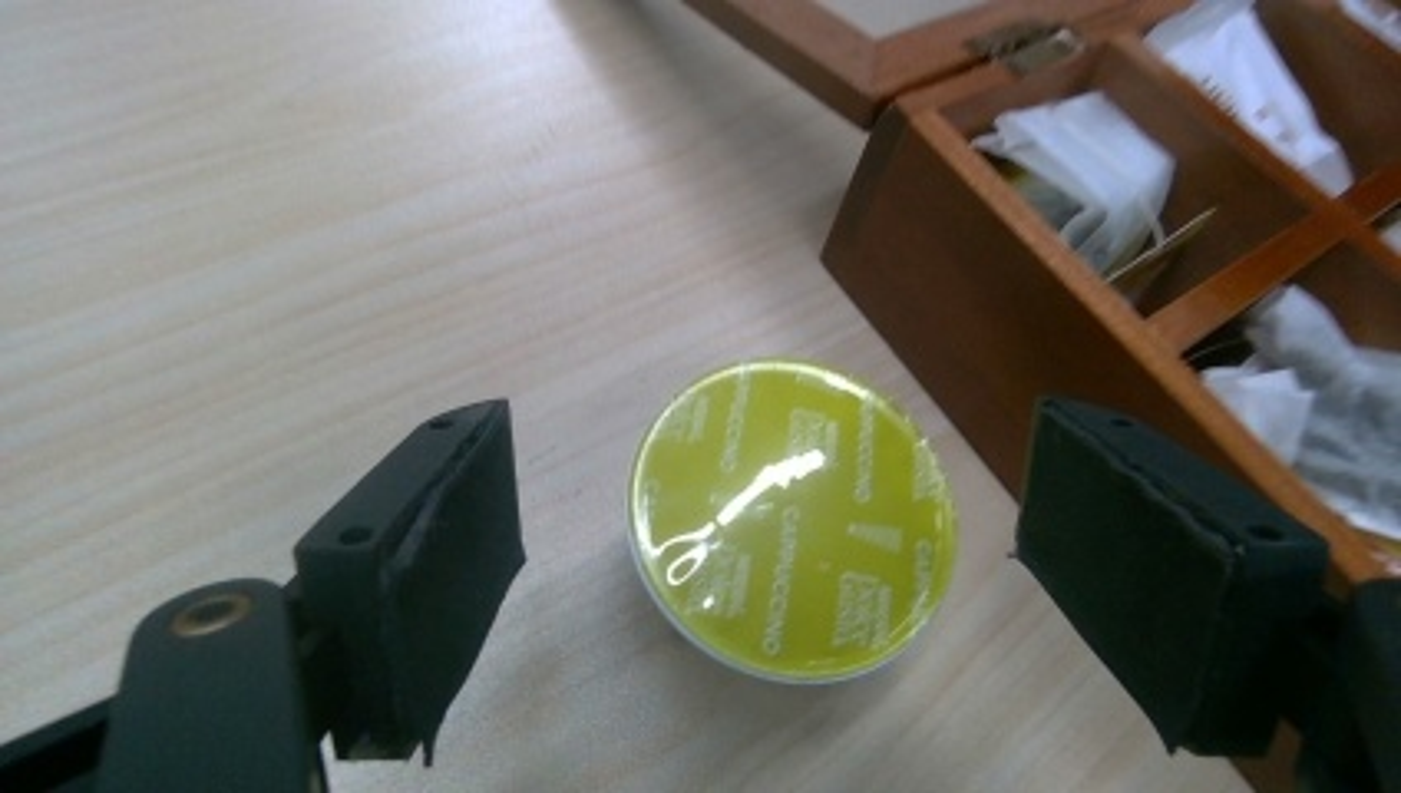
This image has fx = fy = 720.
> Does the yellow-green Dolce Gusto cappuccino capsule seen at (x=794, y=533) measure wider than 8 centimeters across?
no
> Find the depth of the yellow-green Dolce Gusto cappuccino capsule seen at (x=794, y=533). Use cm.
10.9 centimeters
